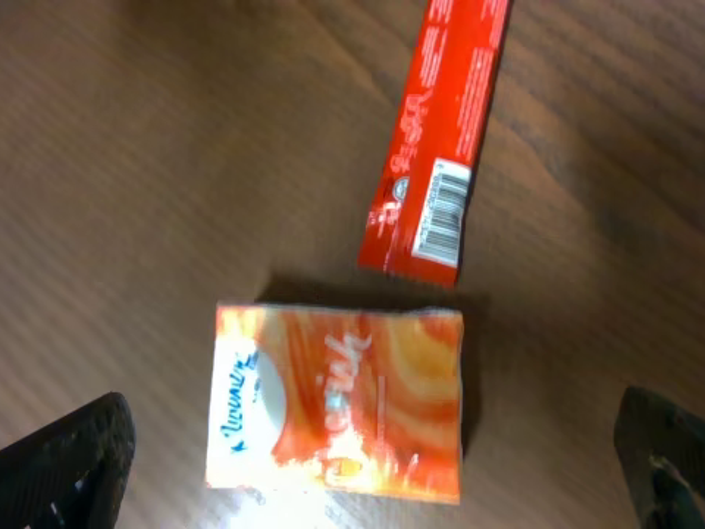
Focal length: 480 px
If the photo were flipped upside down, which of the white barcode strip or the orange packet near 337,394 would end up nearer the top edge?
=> The orange packet.
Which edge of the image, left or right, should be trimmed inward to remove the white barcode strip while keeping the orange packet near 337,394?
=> Right.
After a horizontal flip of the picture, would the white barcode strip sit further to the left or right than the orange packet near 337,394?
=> Left.
